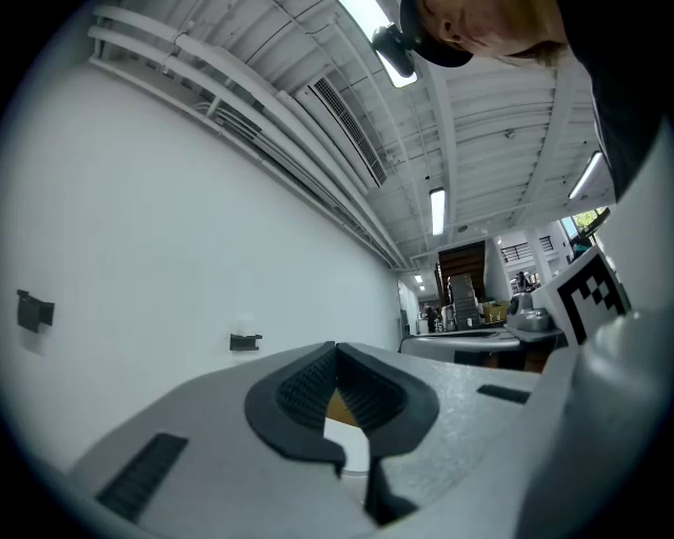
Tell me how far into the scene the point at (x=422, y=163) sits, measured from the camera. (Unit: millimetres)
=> approximately 1565 millimetres
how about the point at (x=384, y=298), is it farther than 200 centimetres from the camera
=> yes
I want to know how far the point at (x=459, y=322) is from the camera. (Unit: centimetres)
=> approximately 275.9 centimetres
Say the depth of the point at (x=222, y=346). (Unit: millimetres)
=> approximately 721 millimetres
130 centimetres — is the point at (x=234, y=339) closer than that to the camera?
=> yes
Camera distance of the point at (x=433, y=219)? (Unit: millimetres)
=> approximately 2054 millimetres
